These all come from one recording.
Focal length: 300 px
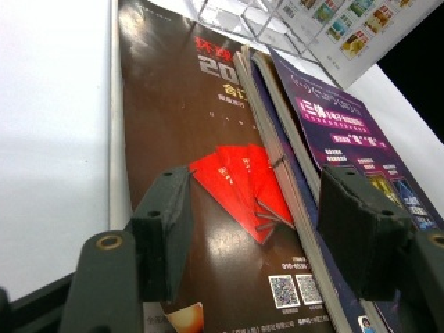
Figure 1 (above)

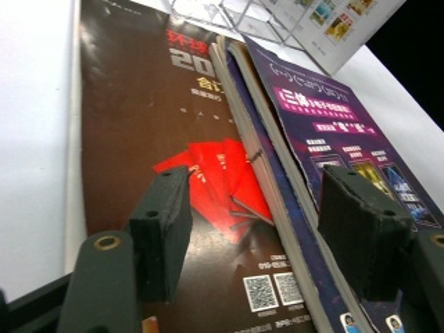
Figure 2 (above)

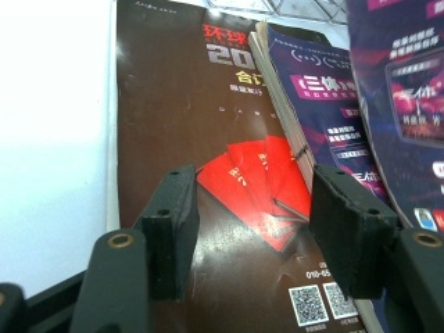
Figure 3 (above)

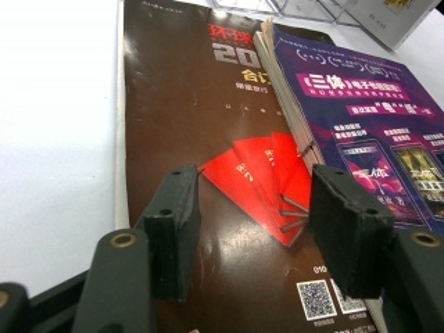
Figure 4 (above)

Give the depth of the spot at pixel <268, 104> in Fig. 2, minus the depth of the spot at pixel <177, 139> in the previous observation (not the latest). 2.1 inches
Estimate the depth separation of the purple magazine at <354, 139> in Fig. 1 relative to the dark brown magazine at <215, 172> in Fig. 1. about 4.0 inches
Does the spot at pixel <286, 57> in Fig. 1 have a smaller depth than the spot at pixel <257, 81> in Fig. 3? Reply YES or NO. NO
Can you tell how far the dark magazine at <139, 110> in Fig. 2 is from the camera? about 7.4 inches
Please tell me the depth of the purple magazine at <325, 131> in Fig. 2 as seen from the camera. about 10.0 inches
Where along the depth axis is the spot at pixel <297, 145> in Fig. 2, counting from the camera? about 8.4 inches
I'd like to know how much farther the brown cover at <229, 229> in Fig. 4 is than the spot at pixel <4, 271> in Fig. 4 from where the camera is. about 1.3 inches
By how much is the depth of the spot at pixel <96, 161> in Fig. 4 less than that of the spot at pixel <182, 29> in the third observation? 3.4 inches
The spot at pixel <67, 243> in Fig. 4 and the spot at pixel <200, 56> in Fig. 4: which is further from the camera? the spot at pixel <200, 56> in Fig. 4
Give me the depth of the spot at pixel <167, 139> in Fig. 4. about 6.6 inches
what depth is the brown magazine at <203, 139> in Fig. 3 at about 7.1 inches
